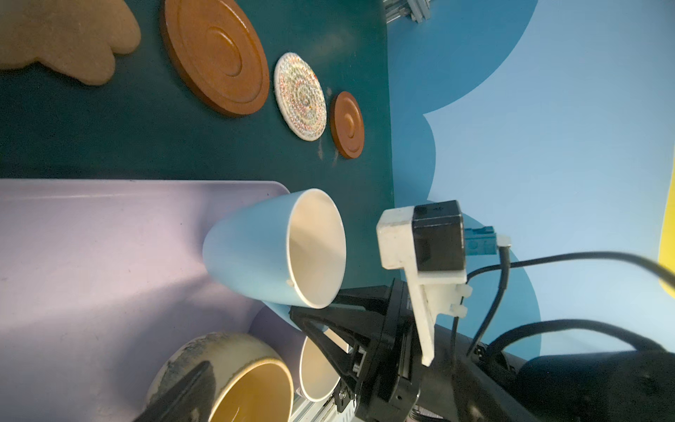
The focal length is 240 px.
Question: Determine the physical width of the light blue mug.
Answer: 7.5 cm

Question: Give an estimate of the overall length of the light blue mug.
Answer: 10.7 cm

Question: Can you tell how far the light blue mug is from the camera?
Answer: 15.0 cm

